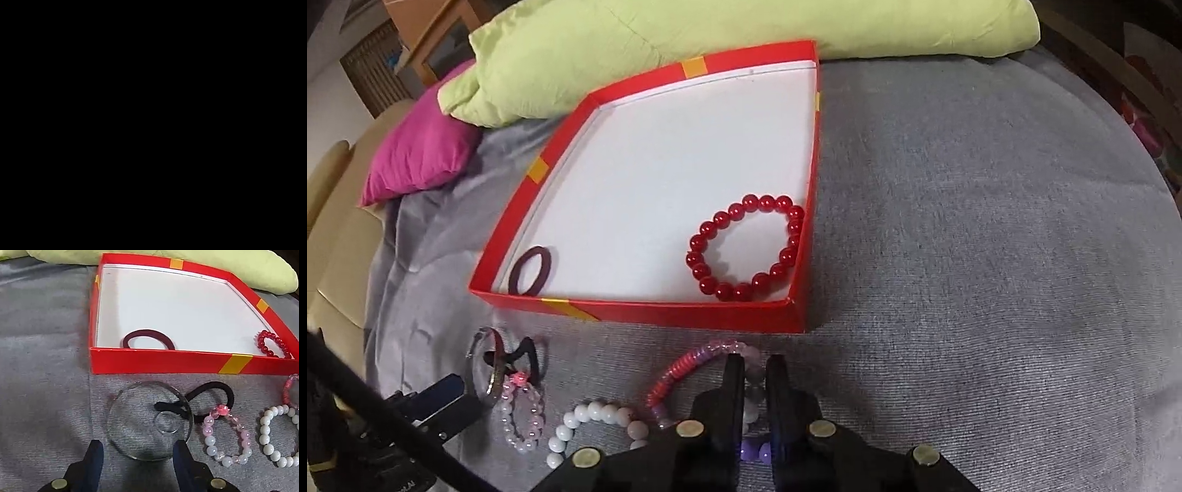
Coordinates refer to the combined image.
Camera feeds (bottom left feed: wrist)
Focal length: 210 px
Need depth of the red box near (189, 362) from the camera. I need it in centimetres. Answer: 17.9 cm.
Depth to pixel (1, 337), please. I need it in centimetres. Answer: 19.3 cm.
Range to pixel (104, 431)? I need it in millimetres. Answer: 139 mm.
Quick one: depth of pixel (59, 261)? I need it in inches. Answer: 13.0 in.
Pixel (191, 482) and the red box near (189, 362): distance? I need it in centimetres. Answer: 11.7 cm.
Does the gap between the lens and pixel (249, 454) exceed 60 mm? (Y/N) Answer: Y.
